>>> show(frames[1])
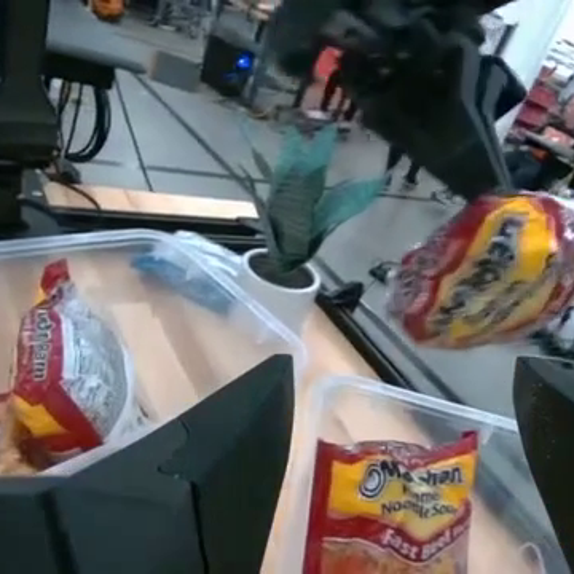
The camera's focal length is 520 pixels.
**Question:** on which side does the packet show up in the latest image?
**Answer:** right

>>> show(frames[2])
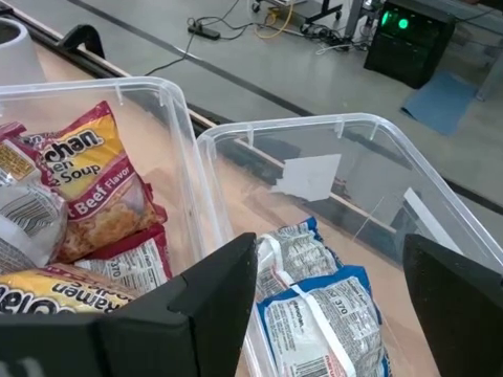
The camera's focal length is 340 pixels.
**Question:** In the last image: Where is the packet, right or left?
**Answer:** left

